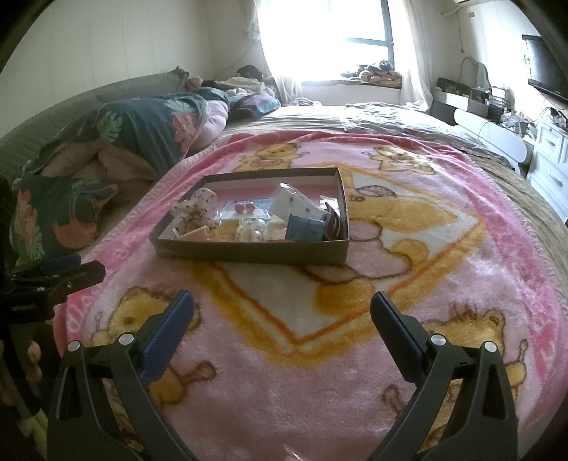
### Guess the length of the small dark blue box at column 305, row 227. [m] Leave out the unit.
0.045

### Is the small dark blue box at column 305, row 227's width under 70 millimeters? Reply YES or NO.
YES

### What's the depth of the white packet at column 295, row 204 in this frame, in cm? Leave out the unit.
27.9

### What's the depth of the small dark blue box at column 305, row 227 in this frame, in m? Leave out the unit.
0.255

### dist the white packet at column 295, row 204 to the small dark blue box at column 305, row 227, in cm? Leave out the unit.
4.0

